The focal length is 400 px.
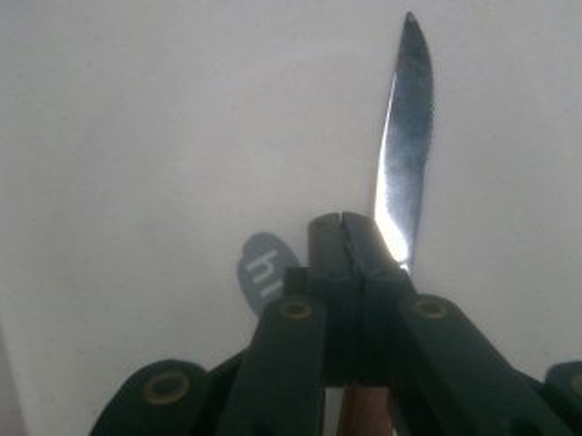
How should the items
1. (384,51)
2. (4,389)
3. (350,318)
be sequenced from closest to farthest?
(350,318) → (4,389) → (384,51)

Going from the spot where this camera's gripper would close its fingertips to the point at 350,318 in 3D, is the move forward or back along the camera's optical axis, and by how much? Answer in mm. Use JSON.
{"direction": "back", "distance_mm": 37}

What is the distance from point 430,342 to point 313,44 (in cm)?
11.1

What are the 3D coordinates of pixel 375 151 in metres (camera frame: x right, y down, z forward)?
(0.028, -0.022, 0.129)

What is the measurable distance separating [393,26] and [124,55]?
9.4 centimetres

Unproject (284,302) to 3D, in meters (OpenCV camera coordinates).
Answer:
(-0.001, 0.015, 0.072)

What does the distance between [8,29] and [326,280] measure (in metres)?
0.144

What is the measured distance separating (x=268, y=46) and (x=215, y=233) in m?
0.068

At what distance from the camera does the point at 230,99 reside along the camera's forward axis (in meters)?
0.133

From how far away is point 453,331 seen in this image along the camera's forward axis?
0.208 feet

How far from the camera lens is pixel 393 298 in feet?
0.245

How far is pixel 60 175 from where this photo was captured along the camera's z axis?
0.129 m

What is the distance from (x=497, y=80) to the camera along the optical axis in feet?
0.441

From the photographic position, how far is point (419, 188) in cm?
12.7

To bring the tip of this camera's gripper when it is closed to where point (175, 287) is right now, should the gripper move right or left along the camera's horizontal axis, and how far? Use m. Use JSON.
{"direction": "left", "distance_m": 0.048}

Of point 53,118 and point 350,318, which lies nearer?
point 350,318

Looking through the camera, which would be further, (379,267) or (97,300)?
(97,300)

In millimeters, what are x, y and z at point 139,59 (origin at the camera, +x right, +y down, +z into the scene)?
(-52, -54, 136)

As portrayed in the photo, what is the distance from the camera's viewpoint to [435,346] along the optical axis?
0.197 ft

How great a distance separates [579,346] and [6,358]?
171 mm

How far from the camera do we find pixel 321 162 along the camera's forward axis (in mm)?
129

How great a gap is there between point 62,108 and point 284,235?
0.280ft

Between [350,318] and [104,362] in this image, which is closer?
[350,318]

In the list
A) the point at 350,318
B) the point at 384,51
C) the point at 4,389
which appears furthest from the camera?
the point at 384,51

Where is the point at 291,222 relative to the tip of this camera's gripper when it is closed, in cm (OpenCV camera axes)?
(-1.2, -0.5, 1.3)

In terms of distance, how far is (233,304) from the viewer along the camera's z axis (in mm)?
120

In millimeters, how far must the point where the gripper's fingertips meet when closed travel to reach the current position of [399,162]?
37
